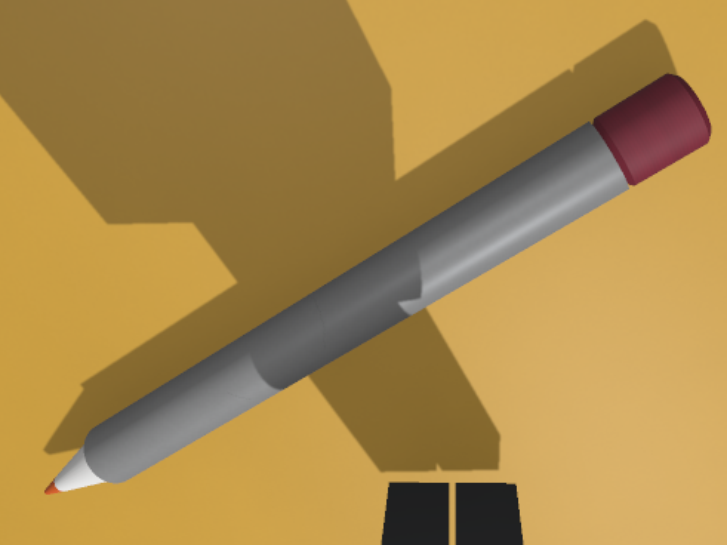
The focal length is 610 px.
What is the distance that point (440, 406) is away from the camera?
0.121 m

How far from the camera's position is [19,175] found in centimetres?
11.0

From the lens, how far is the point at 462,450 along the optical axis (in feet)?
0.410

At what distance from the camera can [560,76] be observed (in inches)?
3.59

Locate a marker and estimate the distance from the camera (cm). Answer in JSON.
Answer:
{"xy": [401, 279], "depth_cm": 9.6}

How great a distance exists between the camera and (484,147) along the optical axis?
0.098 metres

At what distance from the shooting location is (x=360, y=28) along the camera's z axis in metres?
0.092

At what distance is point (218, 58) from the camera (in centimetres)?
9.7
